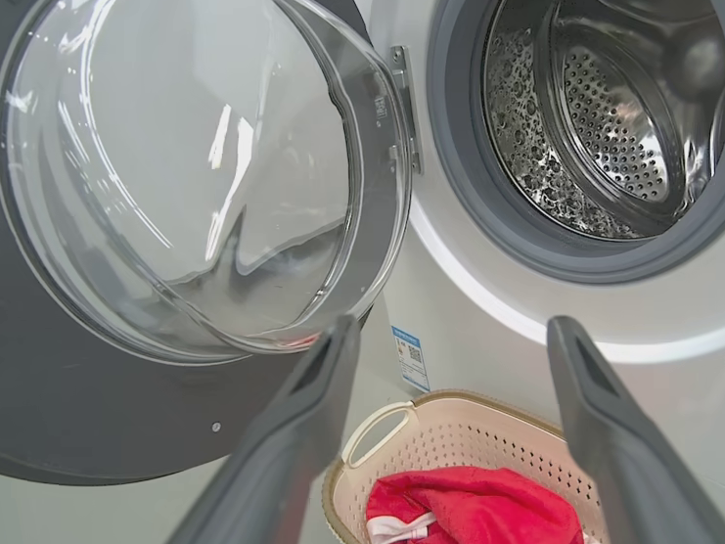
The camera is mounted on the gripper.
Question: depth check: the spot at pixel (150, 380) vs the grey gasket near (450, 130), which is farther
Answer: The grey gasket near (450, 130).

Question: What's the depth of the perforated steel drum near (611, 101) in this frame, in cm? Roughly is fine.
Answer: Around 69 cm.

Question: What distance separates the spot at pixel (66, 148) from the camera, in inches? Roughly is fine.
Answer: Around 11 in.

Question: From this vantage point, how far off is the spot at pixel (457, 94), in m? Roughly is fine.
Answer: Around 0.51 m.

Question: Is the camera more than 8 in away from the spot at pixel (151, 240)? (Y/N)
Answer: Y.

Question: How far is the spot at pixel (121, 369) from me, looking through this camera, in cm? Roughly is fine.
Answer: Around 32 cm.

